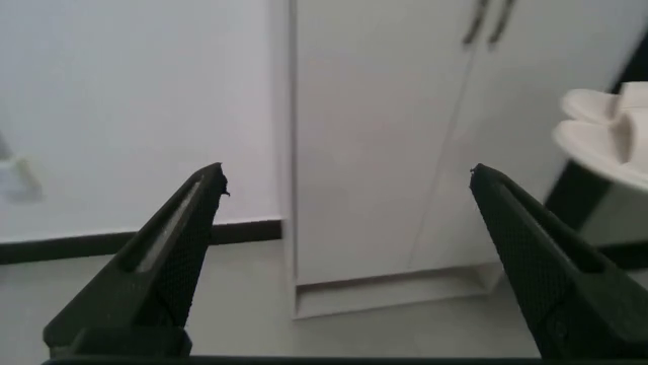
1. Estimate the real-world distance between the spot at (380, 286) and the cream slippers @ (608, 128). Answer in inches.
About 24 in, straight-line.
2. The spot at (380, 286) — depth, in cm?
Estimated at 80 cm.
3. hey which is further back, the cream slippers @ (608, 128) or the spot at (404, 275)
The farther one is the spot at (404, 275).
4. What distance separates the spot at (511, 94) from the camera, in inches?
Around 19 in.
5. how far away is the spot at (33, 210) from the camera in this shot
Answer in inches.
Roughly 29 in.
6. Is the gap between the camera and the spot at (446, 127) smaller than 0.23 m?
No
